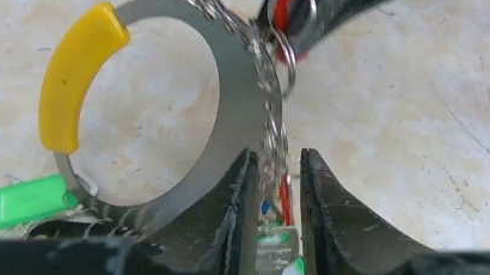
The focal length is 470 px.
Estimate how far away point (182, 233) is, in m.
0.083
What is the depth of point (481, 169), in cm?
28.6
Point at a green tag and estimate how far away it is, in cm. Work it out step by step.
Location: (30, 201)
Edge pixels: (18, 183), (30, 222)
Size in the image = sqrt((30 - 18)^2 + (222 - 183)^2) = 41 px
True size: about 2.0 cm
Depth = focal length * true size / size in the image = 470 * 2.0 / 41 = 22.9 cm
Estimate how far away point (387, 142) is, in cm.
28.8
